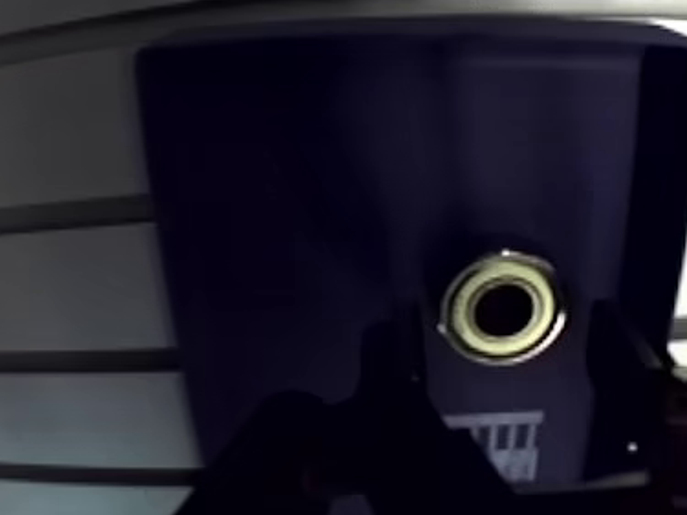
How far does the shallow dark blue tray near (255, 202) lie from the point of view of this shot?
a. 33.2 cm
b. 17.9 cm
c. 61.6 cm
b.
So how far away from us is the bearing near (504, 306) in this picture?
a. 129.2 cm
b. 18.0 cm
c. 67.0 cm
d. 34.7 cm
b.
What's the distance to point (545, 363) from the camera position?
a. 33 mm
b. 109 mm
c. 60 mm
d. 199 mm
d.
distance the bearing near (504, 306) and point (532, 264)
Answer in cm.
1.4 cm.
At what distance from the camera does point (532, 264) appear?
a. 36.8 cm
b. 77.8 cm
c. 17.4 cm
c.
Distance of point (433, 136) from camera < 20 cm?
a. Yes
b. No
a.
